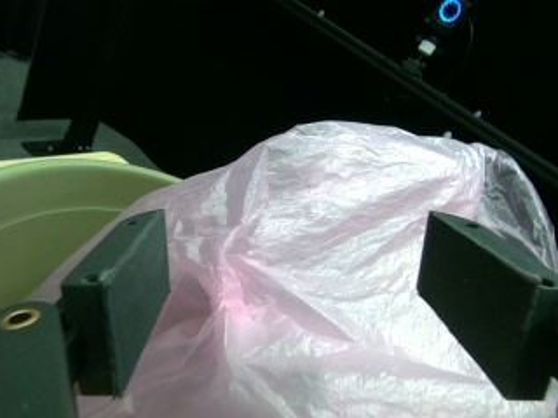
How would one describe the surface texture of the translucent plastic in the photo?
The surface is thin, shiny and covered in creases and wrinkles.
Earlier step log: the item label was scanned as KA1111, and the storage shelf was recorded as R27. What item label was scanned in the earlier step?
KA1111
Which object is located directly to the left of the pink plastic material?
A pale green container
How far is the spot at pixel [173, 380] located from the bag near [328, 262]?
7.5 centimeters
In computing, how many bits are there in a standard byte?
Eight bits
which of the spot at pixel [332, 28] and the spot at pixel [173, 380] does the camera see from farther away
the spot at pixel [332, 28]
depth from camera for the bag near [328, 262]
16.1 centimeters
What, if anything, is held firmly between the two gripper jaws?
The jaws are open and do not appear to be gripping anything firmly.
